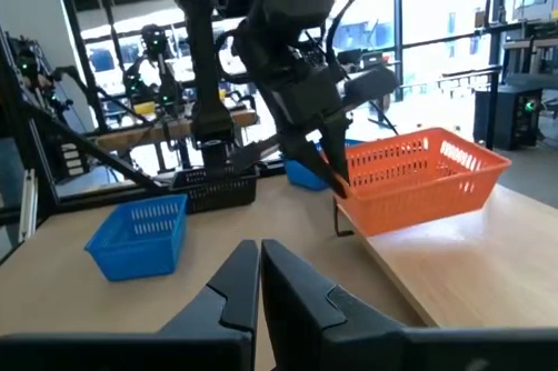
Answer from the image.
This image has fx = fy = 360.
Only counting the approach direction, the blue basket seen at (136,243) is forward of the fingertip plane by 30.2 centimeters.
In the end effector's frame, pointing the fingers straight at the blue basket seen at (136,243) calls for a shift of 13.1 centimeters left and 15.0 centimeters down.
